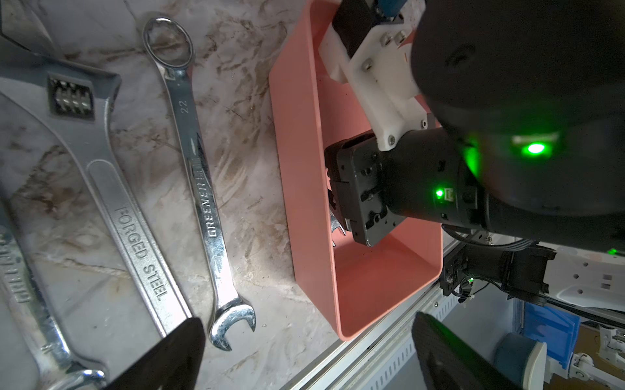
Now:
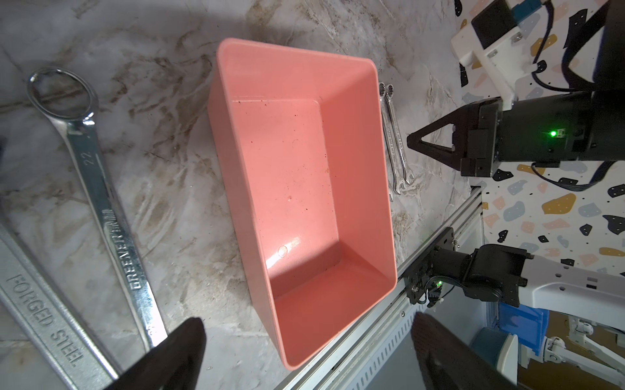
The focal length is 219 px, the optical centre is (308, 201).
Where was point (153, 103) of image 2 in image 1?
[236, 62]
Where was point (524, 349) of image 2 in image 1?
[549, 363]
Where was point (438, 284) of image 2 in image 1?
[470, 280]
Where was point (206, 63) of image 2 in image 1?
[282, 30]
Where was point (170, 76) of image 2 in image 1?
[252, 38]
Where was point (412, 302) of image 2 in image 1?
[445, 294]
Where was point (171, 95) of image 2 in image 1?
[252, 57]
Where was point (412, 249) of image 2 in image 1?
[448, 240]
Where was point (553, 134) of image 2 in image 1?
moved
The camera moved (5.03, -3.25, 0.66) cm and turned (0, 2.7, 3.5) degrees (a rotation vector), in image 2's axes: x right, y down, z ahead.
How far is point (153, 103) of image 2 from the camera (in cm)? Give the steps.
Match in image 1: (236, 62)
Lens distortion: small, but non-square pixels can throw off triangulation
Estimated depth ≈ 18.2 cm
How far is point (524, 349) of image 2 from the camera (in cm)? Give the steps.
Match in image 1: (549, 363)
Lens distortion: small, but non-square pixels can throw off triangulation
Estimated depth ≈ 82.1 cm
